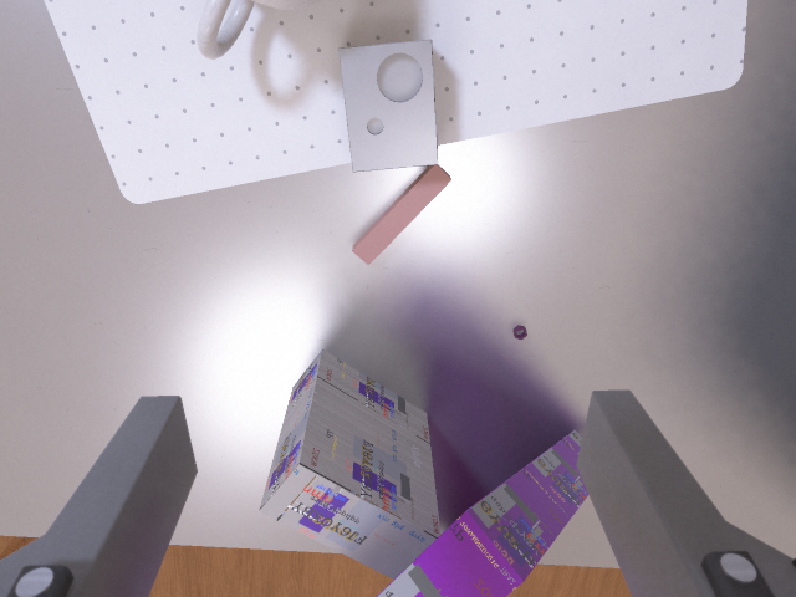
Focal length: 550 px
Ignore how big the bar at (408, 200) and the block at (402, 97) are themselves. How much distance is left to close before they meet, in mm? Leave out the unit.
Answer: 4
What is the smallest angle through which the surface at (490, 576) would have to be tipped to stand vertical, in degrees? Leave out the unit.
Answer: 49
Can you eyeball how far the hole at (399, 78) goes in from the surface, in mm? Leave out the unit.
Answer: 7
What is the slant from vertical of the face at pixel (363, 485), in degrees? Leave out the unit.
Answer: 0
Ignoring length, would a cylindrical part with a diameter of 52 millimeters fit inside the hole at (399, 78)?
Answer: No
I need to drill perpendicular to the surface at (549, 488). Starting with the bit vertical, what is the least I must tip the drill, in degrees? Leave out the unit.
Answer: 90
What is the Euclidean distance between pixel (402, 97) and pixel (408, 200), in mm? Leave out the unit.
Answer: 71
